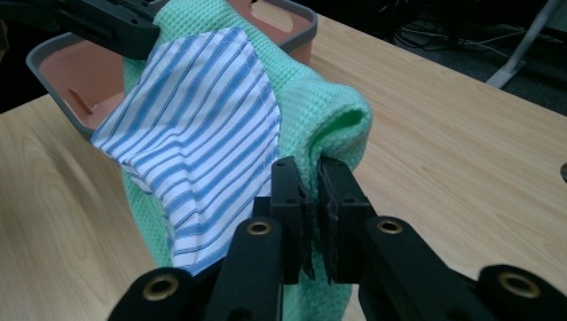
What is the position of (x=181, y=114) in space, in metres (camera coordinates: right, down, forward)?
(-0.052, -0.023, 0.147)

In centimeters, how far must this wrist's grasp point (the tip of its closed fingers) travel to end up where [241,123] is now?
4.2

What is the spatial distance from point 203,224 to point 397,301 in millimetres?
73

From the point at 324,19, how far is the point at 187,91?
1.427 ft

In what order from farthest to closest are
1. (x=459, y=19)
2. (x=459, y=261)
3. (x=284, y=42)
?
(x=459, y=19), (x=284, y=42), (x=459, y=261)

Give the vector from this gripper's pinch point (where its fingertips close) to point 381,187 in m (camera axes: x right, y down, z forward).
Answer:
(0.088, 0.021, 0.173)

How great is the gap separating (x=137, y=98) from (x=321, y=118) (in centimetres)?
9.9

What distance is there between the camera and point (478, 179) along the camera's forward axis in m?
0.288

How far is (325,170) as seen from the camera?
9.0 centimetres

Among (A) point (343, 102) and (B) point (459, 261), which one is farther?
(B) point (459, 261)

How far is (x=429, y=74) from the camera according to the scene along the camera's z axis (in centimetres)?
39.8

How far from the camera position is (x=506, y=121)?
1.106ft

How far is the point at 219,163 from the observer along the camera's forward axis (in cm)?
12.8

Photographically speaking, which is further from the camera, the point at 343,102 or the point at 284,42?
the point at 284,42

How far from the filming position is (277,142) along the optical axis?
118 mm

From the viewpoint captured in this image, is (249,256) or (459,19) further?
(459,19)

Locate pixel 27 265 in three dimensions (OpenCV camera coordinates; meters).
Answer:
(-0.221, 0.091, 0.249)

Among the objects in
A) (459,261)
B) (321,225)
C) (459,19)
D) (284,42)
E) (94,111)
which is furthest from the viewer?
(459,19)

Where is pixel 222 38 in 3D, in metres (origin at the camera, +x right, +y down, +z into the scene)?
(-0.030, -0.061, 0.144)

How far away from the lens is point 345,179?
0.084 metres

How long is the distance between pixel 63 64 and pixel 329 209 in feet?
1.244

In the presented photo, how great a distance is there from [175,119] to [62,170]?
9.85 inches

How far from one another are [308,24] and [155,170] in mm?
287

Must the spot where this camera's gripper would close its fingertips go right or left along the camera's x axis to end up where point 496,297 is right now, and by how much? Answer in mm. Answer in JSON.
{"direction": "right", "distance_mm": 28}

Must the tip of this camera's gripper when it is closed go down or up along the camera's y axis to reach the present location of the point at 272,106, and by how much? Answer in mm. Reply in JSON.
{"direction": "up", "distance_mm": 31}

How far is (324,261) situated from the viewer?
0.279 ft

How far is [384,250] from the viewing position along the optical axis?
0.197ft
